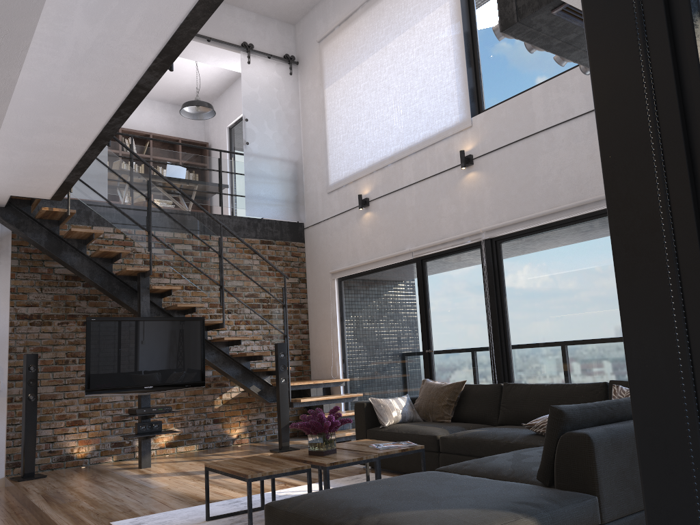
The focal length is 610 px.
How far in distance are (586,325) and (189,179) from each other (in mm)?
5196

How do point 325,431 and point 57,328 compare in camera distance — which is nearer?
point 325,431

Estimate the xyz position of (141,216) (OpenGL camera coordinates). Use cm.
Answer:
(-218, 58, -633)

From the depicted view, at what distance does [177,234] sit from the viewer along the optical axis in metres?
6.53

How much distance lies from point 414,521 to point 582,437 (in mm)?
884

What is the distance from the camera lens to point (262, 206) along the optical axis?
325 inches

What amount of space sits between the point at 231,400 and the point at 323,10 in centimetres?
546

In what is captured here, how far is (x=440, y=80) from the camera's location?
649 cm

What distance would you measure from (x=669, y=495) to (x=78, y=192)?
6115 mm

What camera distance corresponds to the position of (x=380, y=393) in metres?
7.22

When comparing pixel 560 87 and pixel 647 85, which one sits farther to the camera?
pixel 560 87

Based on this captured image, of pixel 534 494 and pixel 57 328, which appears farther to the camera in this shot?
pixel 57 328

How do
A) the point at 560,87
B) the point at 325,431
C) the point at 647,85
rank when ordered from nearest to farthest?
the point at 647,85 < the point at 325,431 < the point at 560,87

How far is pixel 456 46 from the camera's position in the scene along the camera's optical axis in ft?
20.7

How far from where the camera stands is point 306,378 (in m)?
8.30

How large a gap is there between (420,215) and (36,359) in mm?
4231

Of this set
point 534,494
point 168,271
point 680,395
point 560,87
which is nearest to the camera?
point 680,395

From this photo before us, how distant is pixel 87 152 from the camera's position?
15.5 feet

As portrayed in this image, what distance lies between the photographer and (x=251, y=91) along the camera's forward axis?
843 centimetres

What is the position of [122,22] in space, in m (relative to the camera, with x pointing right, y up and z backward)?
(-1.13, 1.24, -3.01)

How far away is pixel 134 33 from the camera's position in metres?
3.12

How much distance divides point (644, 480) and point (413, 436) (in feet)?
13.2

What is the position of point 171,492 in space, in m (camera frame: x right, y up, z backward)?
(-1.41, -1.75, -4.80)
